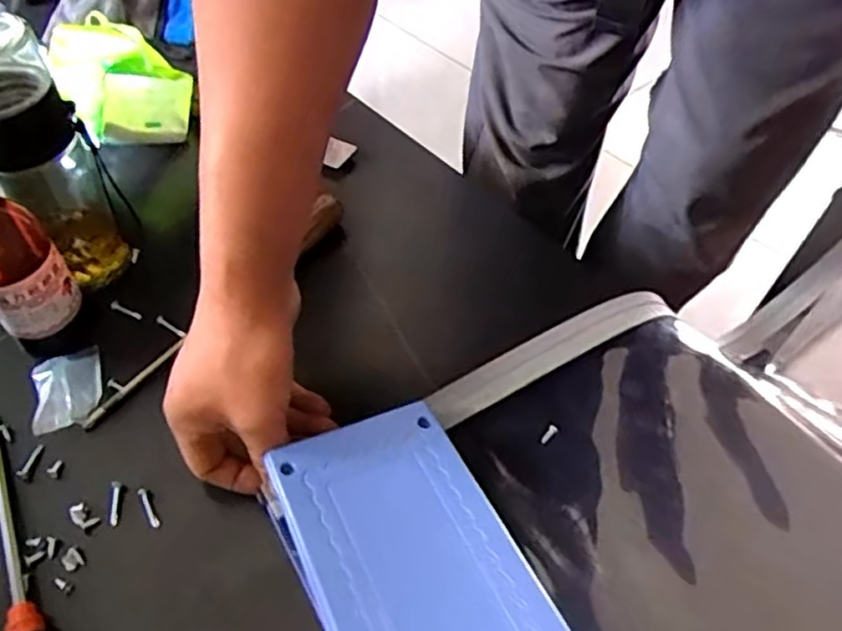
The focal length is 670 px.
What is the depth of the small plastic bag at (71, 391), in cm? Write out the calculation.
Opposite edges: (96, 347), (35, 436)
True size ≈ 7.3 cm
Size in pixels = √((96 - 35)² + (436 - 347)²) = 108 px
Distance from the camera = focal length · true size / size in pixels = 670 · 7.3 / 108 = 45.3 cm
